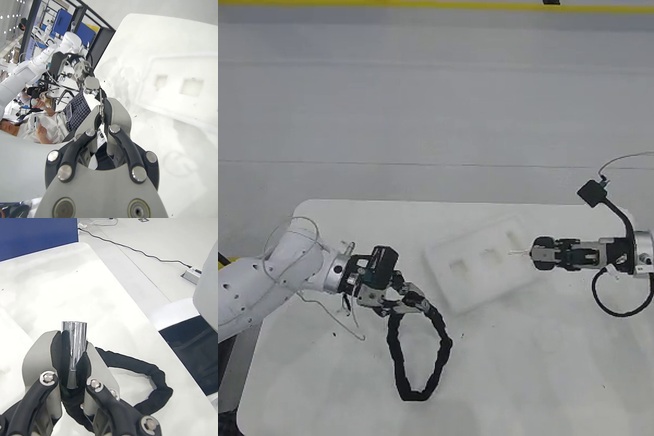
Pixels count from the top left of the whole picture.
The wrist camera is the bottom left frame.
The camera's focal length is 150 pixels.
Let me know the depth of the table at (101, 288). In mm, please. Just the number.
475
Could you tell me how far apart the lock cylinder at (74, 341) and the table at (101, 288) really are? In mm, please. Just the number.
392
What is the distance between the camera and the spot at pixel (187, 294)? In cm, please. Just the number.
146.5
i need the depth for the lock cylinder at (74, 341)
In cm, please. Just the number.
10.4
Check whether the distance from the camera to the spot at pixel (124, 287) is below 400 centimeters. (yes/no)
Yes
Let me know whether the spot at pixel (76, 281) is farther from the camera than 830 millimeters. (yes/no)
No
